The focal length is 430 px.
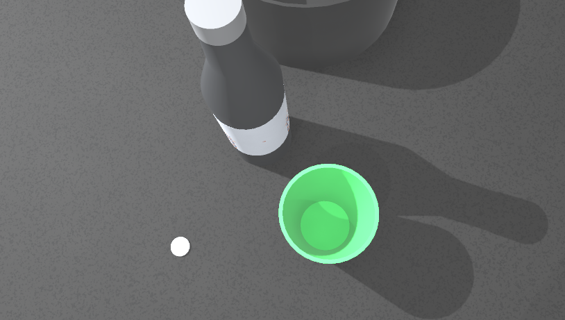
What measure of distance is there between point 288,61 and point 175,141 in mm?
144

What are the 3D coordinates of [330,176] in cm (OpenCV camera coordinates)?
(3.9, 1.4, 35.5)

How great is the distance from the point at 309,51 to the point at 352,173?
5.95 inches

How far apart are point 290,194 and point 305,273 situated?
0.105 m

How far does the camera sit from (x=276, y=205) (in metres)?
0.429

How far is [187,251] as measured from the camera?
0.421 m

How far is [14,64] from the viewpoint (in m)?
0.489

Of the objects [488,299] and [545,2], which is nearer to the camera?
[488,299]

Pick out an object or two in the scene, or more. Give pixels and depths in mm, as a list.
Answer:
- cup (328, 213): 419 mm
- coin (180, 246): 423 mm
- bottle (240, 78): 275 mm

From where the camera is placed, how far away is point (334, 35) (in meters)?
0.401

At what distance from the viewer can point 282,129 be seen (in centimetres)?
37.2

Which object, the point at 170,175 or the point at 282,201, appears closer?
the point at 282,201

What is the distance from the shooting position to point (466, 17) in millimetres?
467

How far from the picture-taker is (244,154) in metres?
0.408

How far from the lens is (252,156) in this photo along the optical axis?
0.407 metres

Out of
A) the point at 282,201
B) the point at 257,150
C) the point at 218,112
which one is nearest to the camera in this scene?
the point at 218,112

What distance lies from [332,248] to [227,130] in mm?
155

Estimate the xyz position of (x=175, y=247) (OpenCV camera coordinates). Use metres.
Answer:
(-0.104, 0.085, 0.423)
